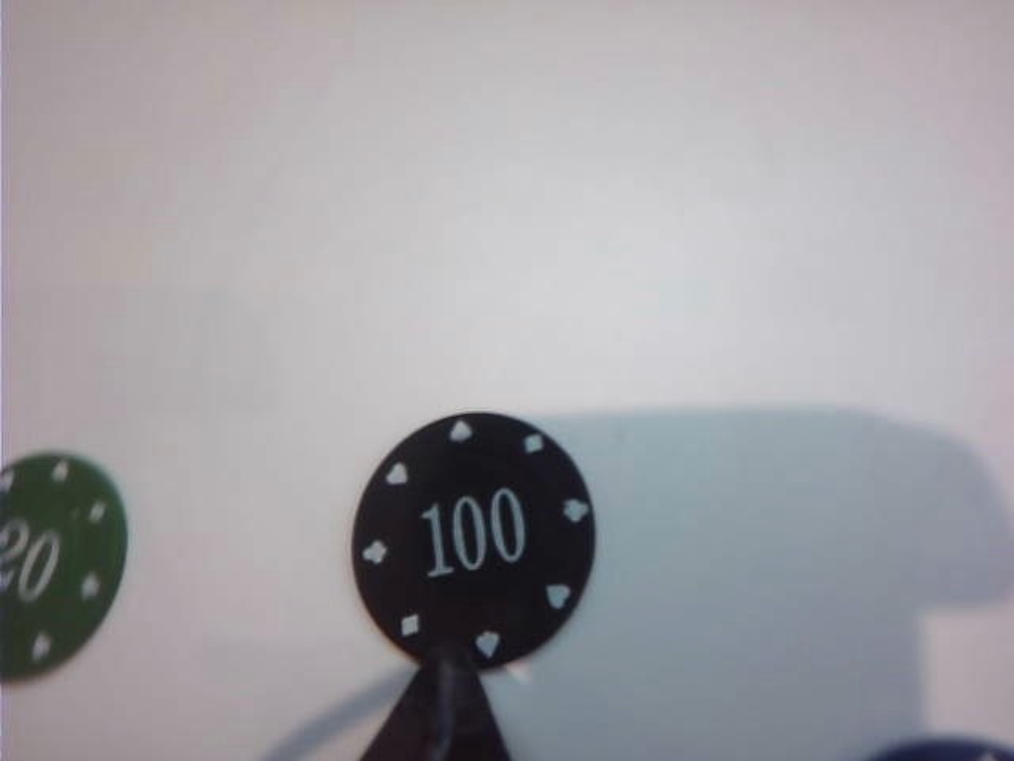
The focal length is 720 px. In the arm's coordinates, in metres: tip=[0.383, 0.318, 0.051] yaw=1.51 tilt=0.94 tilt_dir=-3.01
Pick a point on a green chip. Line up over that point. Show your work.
Green chip: at (49, 565)
Where the gripper would land: (469, 658)
Gap right in the image: about -0.077 m
Gap up in the image: about 0.013 m
Image right, in the arm's axes = (cos(yaw), sin(yaw)) = (cos(1.51), sin(1.51)) = (0.061, 0.998)
Image up, in the arm's axes = (-sin(yaw), cos(yaw)) = (-0.998, 0.061)
Move = gap right * image right + gap up * image up = -0.077 * (0.061, 0.998) + 0.013 * (-0.998, 0.061) = (-0.018, -0.076) m
New position = tip + move = (0.383, 0.318) + (-0.018, -0.076) = (0.365, 0.242) m
Length of the move = sqrt((-0.018)^2 + (-0.076)^2) = 0.078 m
Lined up already (within 0.02 m)? 0.078 >= 0.02, so no
